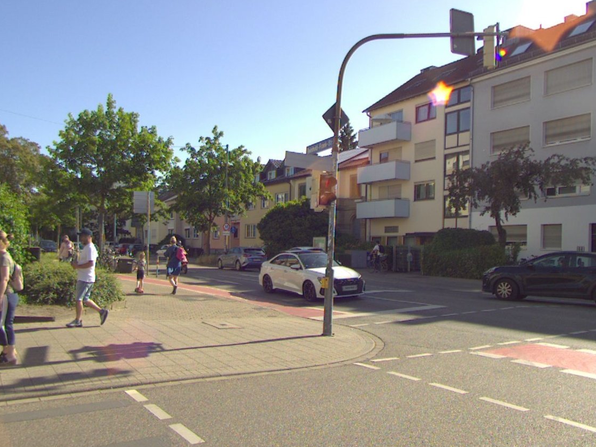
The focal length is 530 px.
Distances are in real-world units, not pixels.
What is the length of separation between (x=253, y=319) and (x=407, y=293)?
709cm

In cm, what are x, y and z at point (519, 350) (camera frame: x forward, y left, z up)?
(818, -332, -185)

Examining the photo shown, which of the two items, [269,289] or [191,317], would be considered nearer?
[191,317]

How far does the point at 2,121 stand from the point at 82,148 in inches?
1617

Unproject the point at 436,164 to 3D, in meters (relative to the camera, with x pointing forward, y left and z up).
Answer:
(37.93, -9.56, 3.89)

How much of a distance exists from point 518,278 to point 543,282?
0.66 metres

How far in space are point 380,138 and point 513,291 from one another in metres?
26.4

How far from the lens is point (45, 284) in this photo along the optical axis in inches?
416

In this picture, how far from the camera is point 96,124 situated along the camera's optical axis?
31.4 metres

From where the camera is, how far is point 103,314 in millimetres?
9227

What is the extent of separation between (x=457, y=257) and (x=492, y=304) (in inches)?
531

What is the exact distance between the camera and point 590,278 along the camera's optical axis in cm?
1518

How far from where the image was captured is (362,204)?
4184 cm

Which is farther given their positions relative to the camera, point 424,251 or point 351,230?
point 351,230

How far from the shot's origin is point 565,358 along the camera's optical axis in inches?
299

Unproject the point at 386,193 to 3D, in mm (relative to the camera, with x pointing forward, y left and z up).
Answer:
(41983, -6776, 2250)

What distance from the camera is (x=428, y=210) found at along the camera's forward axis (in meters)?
38.3

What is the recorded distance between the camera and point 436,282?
2272 centimetres

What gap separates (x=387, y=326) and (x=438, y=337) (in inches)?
56.5

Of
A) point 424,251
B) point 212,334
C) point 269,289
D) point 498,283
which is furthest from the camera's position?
point 424,251

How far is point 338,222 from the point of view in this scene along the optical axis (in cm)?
4604

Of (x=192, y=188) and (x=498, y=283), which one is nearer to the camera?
(x=498, y=283)

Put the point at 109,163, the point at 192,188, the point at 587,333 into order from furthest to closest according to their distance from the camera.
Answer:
the point at 192,188, the point at 109,163, the point at 587,333
